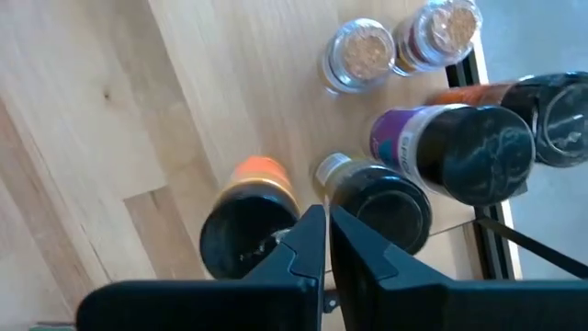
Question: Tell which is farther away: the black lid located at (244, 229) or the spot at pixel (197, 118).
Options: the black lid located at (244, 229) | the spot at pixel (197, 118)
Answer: the spot at pixel (197, 118)

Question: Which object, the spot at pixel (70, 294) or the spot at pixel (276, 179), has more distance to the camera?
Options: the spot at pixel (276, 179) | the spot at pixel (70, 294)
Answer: the spot at pixel (70, 294)

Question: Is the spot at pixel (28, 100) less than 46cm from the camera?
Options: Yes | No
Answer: Yes

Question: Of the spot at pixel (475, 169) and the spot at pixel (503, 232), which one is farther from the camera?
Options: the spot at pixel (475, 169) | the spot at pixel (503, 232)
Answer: the spot at pixel (503, 232)

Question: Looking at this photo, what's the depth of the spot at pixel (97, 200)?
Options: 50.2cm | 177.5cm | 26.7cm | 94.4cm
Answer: 26.7cm

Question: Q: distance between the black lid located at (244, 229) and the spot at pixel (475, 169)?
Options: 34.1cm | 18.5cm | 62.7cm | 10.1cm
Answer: 10.1cm

